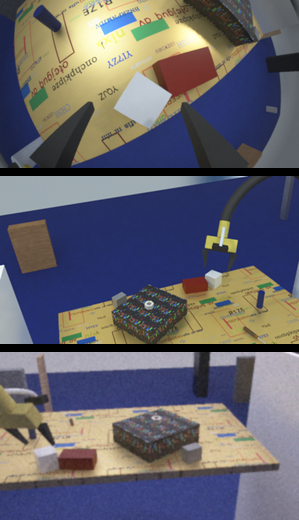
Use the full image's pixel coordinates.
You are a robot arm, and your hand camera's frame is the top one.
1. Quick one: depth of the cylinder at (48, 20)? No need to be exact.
about 11 cm
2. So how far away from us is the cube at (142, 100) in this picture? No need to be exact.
about 14 cm
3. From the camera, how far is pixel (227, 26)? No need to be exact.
about 20 cm
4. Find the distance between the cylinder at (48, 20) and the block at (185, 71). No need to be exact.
about 27 cm
